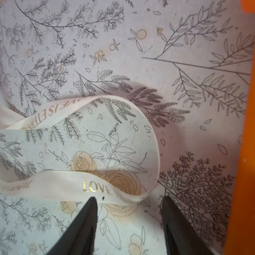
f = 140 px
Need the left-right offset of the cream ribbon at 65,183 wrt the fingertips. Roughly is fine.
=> Left 6 cm
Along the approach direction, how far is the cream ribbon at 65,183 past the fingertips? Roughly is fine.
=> Roughly 4 cm
